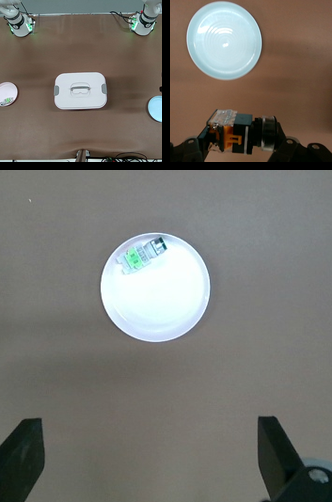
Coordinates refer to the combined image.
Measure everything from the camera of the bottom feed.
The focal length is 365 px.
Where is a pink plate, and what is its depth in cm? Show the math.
Position in the image: (177, 309)
Opposite edges: (101, 288), (210, 288)
Size in the image = 210 - 101 = 109 px
Physical size ≈ 18.5 cm
Depth = focal length * physical size / size in the image = 365 * 18.5 / 109 = 61.9 cm
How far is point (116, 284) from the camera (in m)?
0.624
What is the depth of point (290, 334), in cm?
64.1
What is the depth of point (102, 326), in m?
0.637
